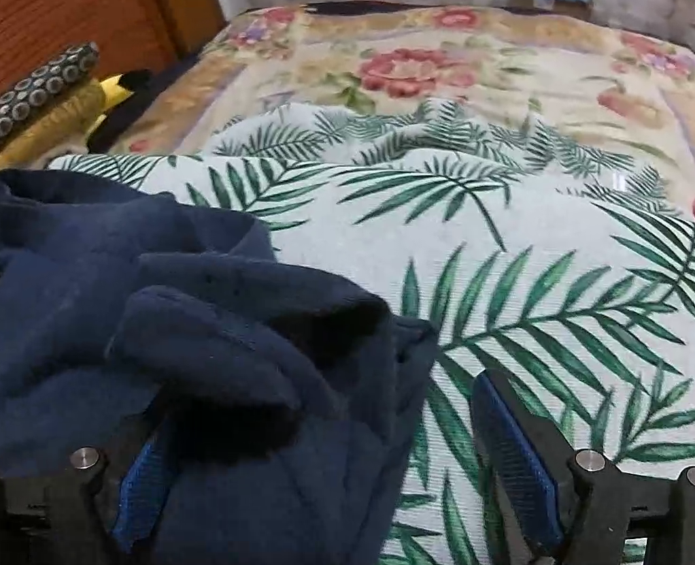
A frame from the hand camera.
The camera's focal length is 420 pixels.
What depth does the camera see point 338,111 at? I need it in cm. 65.6cm
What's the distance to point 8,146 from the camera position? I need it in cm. 24.4cm
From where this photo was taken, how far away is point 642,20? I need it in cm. 115.1cm
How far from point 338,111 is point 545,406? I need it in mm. 634mm
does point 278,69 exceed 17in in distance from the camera yes
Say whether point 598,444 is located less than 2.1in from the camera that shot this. no
